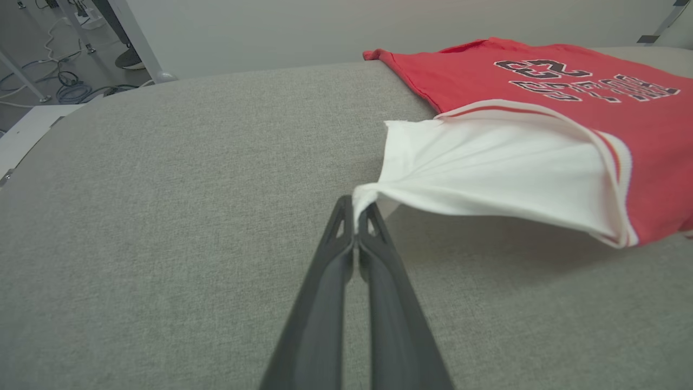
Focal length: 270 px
Compute the depth of the spot at pixel (155, 183) in camera coordinates. (in mm) Leave out the unit.
Answer: 207
What distance separates the spot at pixel (217, 266) from the camera? (in mm) Leave out the unit.
Answer: 166
Find the distance between the spot at pixel (541, 252) and the camera. (in mm) Leave out the unit.
Answer: 172
Estimate how far from the lens the spot at pixel (466, 69) is. (in mm) Leave out the unit.
Answer: 303
For this photo, is the spot at pixel (118, 193) or the spot at pixel (272, 103) closer to the camera?
Answer: spot at pixel (118, 193)
Is the spot at pixel (201, 272) at less than 200 millimetres from the camera? Yes or no?
Answer: yes
